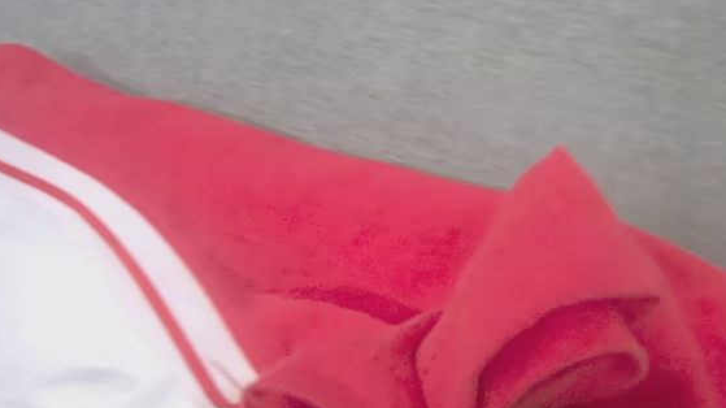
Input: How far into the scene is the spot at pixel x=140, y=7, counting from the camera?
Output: 296 mm
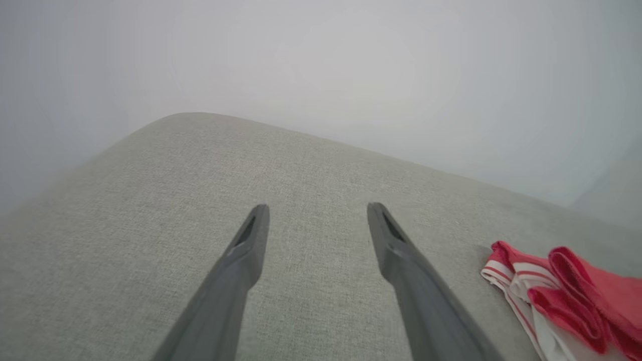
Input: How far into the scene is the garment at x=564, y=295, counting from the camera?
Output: 191 mm
